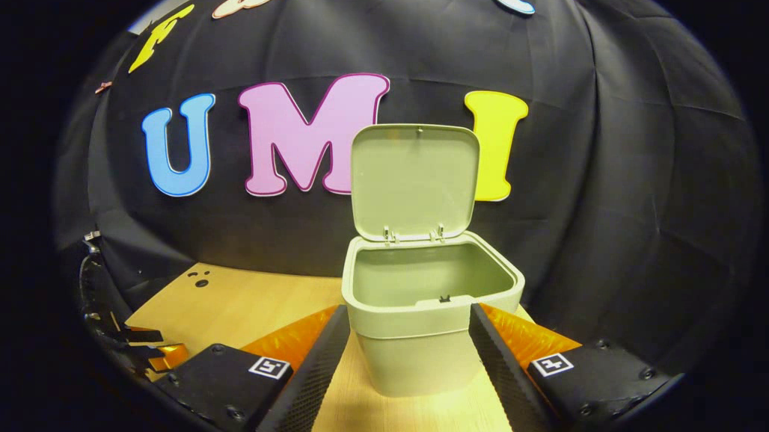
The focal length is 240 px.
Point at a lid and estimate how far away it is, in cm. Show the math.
Position in the image: (414, 161)
Opposite edges: (351, 182), (476, 182)
Span in the image = 476 − 351 = 125 px
Real span ≈ 19.0 cm
Distance from the camera = focal length × real span ÷ span in the image = 240 × 19.0 ÷ 125 = 36.5 cm
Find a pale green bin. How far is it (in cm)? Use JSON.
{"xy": [421, 261], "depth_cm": 42.0}
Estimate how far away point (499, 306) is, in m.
0.216
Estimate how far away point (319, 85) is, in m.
0.428
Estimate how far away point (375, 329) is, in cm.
19.9
